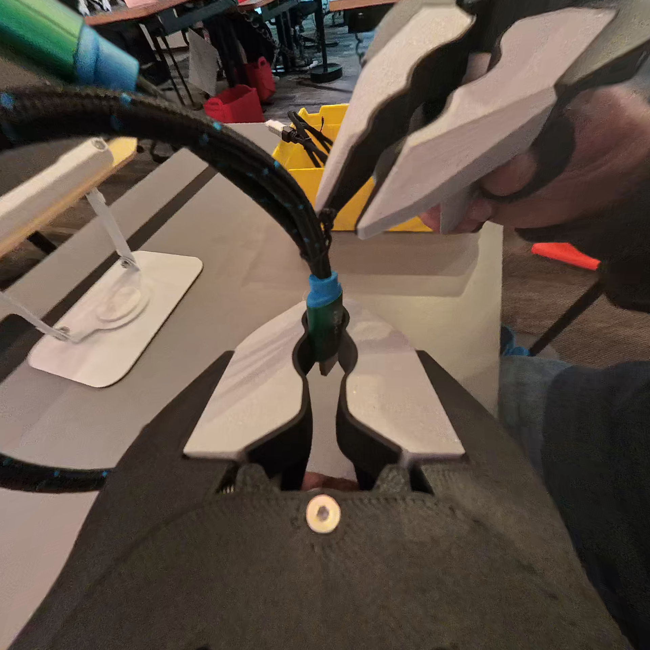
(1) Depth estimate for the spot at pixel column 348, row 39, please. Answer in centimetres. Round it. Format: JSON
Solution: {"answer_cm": 397}
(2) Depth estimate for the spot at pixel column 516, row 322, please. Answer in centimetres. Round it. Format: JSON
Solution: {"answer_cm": 107}
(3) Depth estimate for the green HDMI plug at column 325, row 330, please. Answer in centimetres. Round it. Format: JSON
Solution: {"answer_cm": 10}
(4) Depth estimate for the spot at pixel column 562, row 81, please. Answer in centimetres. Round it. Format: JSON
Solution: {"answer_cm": 7}
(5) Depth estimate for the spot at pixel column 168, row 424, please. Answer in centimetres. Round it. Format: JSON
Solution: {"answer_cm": 7}
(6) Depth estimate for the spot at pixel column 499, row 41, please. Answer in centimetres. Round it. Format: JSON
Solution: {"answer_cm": 9}
